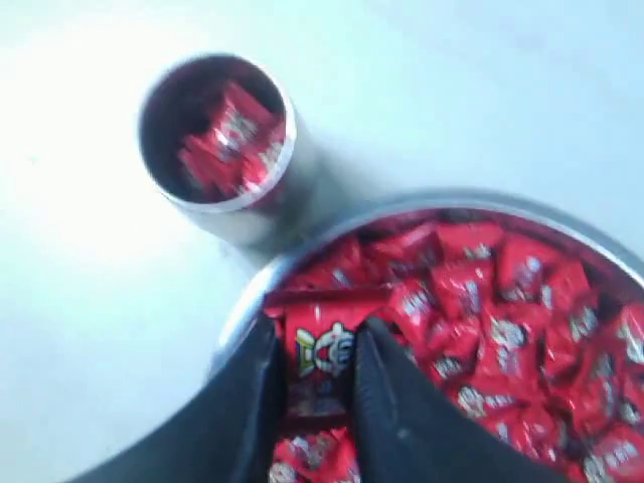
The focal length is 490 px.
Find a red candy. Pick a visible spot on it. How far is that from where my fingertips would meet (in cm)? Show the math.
Where the fingertips would meet: at (317, 351), depth ≈ 12.0 cm
Red candy: at (464, 282), depth ≈ 23.2 cm
Ahead = object depth - fingertip depth = 23.2 - 12.0 = 11.2 cm
Right of the fingertips ≈ 6.8 cm
Down from the fingertips ≈ -0.3 cm
Total distance = √(ahead² + right² + down²) = √(11.2² + 6.8² + (-0.3)²) = 13.1 cm
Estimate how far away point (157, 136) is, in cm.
21.1
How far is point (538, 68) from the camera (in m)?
0.271
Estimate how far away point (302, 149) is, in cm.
21.1
